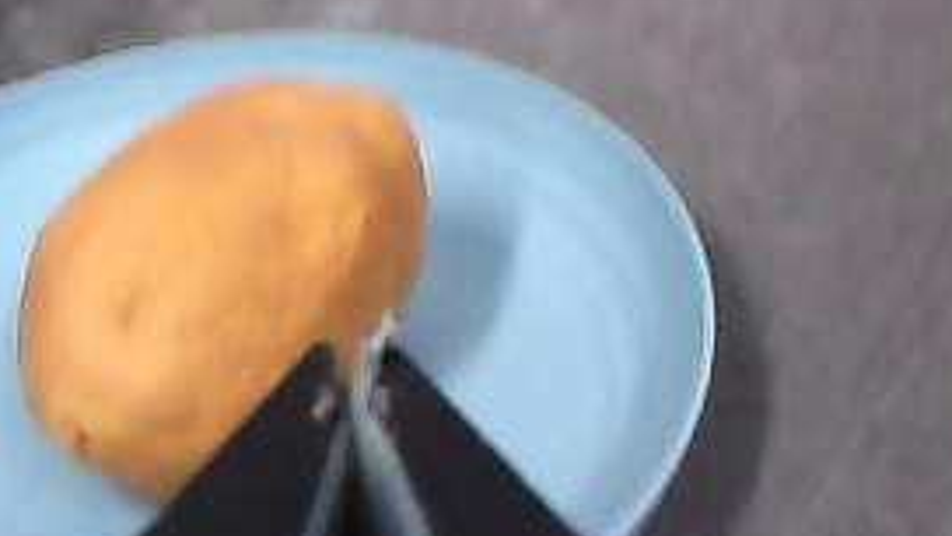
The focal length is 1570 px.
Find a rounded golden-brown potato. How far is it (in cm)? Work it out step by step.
Pixel: (250, 225)
Edge pixels: (29, 402), (412, 131)
Apparent size = √((412 − 29)² + (402 − 131)²) = 469 px
True size ≈ 8.9 cm
Distance from the camera = focal length × true size ÷ apparent size = 1570 × 8.9 ÷ 469 = 29.8 cm
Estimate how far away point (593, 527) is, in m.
0.264
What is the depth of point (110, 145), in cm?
38.0
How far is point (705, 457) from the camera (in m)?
0.292
